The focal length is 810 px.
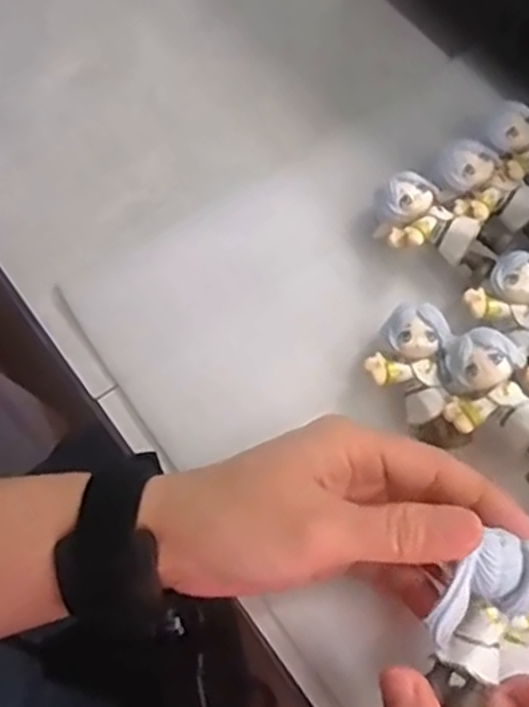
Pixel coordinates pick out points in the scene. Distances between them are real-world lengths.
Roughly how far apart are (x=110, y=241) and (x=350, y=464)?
16.8 centimetres

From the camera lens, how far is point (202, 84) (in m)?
0.422

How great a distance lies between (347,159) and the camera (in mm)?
407

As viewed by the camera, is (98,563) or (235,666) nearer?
(98,563)

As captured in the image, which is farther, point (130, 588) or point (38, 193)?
point (38, 193)

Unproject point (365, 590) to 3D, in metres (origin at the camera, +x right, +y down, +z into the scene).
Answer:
(0.039, 0.092, 0.319)

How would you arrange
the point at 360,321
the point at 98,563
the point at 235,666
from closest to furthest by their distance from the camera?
1. the point at 98,563
2. the point at 360,321
3. the point at 235,666

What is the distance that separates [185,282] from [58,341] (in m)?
0.062

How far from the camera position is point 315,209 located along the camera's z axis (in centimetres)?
39.1

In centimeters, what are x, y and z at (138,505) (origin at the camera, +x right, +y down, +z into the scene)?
(-4.4, 5.3, 28.7)

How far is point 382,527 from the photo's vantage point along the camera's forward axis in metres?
0.271

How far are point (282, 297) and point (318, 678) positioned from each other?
15.9cm

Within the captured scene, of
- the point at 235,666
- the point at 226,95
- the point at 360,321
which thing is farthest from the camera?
the point at 235,666

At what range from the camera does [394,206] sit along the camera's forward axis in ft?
1.188

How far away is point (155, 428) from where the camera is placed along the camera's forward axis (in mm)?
347

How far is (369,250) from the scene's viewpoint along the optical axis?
38.2cm

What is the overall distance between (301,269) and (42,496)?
6.09 inches

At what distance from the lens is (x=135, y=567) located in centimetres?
28.6

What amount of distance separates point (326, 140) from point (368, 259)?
0.074 meters

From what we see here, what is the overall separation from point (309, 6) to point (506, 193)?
0.553 feet

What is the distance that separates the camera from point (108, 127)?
408 mm

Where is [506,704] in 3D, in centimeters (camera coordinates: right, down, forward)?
(8.0, 11.5, 27.1)

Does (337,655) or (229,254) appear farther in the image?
(229,254)
